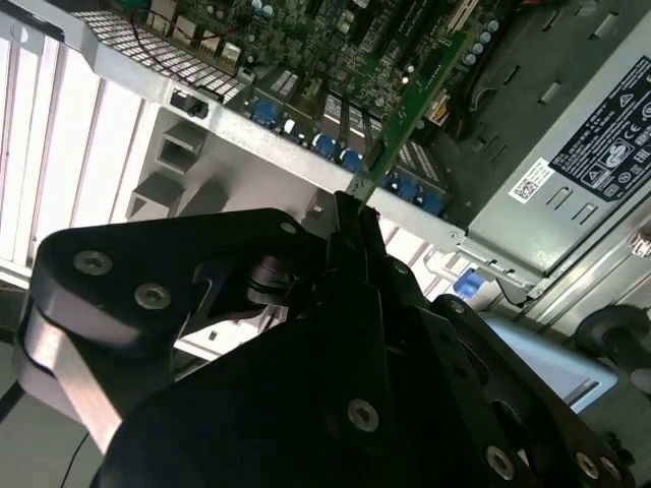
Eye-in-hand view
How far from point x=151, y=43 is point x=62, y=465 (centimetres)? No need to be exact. roughly 196cm
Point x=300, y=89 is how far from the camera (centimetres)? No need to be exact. roughly 30cm
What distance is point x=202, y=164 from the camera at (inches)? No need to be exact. roughly 16in
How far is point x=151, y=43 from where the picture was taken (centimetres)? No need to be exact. roughly 28cm
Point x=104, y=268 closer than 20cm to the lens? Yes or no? yes
